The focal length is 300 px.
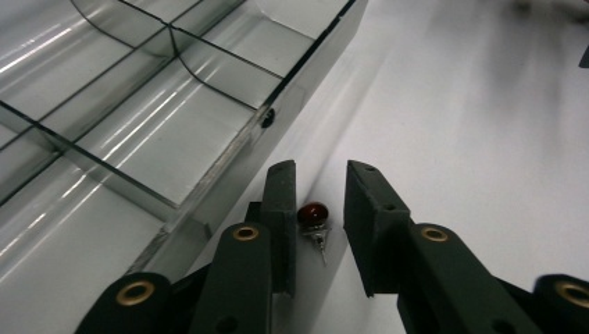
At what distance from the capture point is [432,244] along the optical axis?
6.2 cm

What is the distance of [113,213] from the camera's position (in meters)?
0.105

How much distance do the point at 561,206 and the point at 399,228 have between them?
4.46 inches

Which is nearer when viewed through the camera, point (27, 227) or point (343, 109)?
point (27, 227)

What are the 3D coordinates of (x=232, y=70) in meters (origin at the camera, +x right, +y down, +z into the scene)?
(-0.030, -0.046, 0.144)

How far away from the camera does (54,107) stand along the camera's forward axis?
0.122 meters

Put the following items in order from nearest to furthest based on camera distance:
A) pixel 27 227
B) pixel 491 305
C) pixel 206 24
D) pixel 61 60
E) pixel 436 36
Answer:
pixel 491 305 < pixel 27 227 < pixel 61 60 < pixel 206 24 < pixel 436 36

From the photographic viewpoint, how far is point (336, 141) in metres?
0.133

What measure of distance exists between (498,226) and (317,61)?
0.099 m

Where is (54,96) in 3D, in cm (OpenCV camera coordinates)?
(-10.0, -2.9, 12.4)

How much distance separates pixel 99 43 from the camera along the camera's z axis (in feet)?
0.463

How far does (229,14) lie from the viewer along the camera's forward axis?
16.3 cm

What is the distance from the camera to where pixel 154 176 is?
114 millimetres

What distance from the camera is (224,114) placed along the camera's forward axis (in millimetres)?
131

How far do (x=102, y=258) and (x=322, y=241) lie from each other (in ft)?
0.241

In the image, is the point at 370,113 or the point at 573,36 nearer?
the point at 370,113

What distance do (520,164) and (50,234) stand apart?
7.59 inches

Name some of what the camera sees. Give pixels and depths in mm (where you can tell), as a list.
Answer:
- clear compartment box (229,173)
- metal pin (314,215): 103 mm
